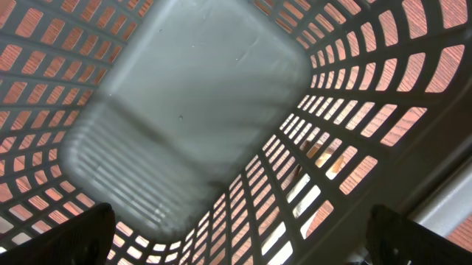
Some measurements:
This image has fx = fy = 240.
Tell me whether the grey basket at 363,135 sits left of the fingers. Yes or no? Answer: No.
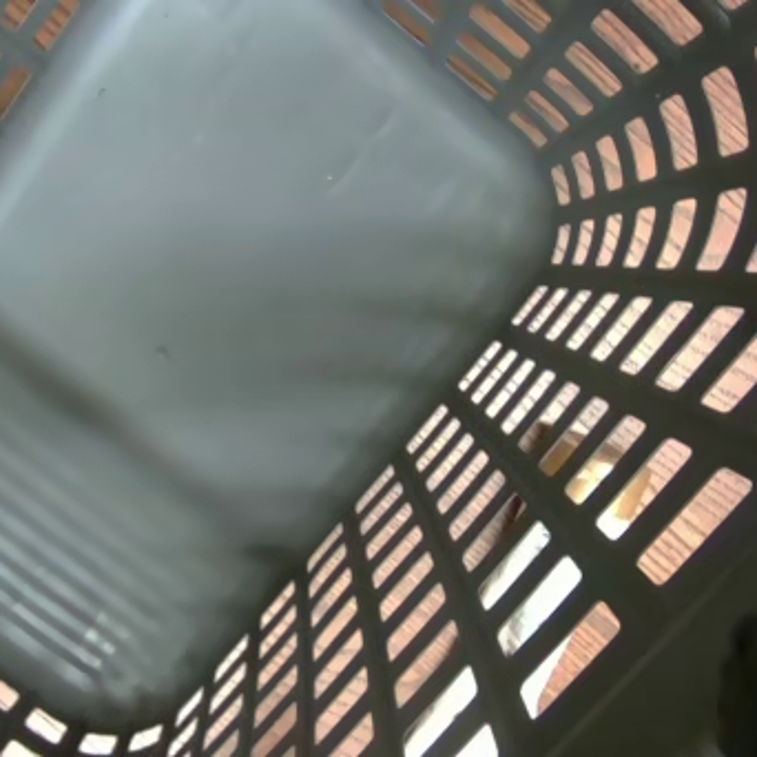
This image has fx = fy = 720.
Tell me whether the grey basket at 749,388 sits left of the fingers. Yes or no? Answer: No.
